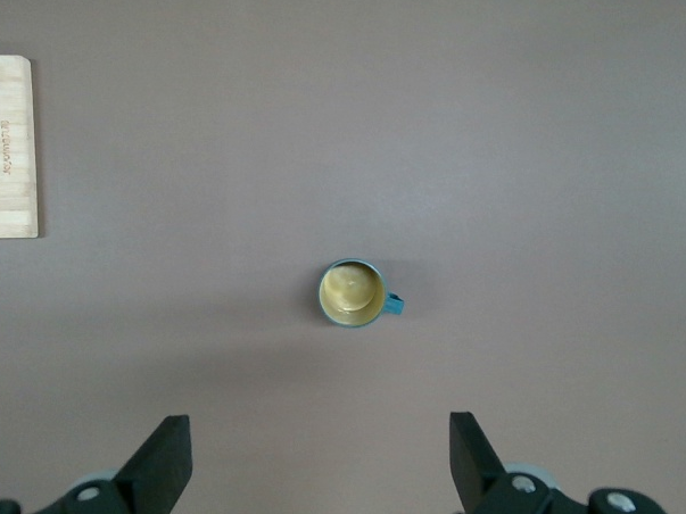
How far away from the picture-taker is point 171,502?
0.432 ft

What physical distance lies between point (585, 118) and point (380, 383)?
0.472 m

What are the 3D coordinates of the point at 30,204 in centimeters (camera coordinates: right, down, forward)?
(-42.4, -7.2, 59.8)

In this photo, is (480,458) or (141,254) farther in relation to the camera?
(141,254)

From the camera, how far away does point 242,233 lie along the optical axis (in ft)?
2.010

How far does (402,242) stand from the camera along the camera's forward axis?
61.5 cm

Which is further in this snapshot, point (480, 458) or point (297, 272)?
point (297, 272)

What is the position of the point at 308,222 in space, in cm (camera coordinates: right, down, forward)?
(-4.7, -4.8, 61.3)

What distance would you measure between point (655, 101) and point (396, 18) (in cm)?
38.3

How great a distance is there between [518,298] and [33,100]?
2.370 ft

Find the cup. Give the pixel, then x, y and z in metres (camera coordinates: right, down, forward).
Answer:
(353, 291), at (0.014, 0.048, 0.614)

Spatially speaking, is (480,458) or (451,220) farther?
(451,220)

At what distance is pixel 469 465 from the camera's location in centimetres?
12.4

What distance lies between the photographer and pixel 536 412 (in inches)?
24.69

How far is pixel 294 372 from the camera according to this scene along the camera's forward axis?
62.1 cm

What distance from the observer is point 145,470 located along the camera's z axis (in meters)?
0.117

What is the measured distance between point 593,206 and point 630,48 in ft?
0.741

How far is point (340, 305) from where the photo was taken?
2.011 feet
